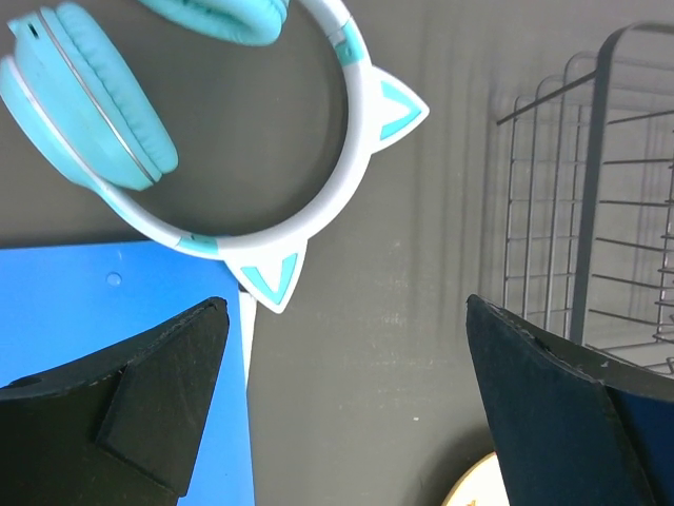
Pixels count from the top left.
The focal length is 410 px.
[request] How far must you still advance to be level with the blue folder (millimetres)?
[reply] 58 millimetres
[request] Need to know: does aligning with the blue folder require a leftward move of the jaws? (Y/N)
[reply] Y
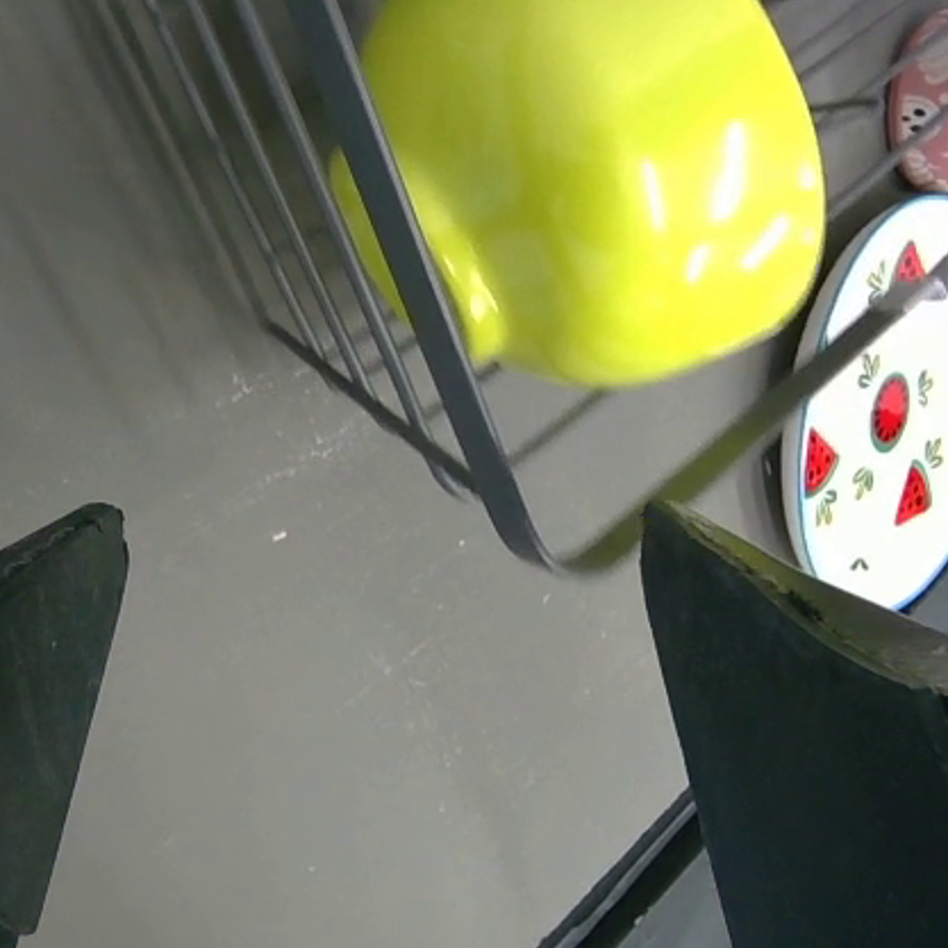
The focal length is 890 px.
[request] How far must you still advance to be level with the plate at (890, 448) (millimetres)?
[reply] 196 millimetres
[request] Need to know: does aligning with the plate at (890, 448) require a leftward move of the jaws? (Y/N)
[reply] N
